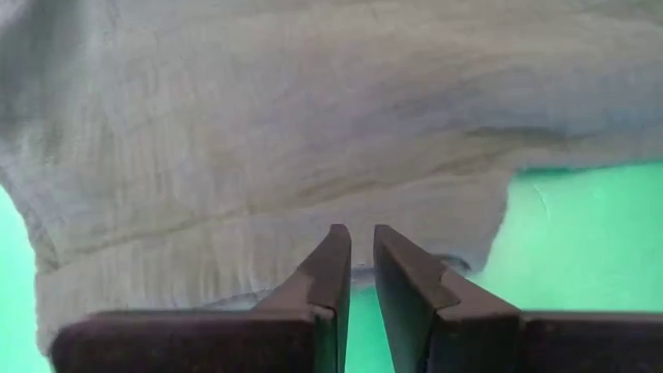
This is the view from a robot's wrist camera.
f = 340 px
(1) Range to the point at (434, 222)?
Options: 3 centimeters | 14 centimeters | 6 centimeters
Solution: 14 centimeters
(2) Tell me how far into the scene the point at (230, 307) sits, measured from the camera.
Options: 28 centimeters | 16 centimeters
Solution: 16 centimeters
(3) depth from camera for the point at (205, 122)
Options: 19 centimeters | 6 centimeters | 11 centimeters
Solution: 19 centimeters
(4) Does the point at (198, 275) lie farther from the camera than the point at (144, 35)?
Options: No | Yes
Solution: No
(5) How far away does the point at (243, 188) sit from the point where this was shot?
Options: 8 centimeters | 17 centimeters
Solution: 17 centimeters
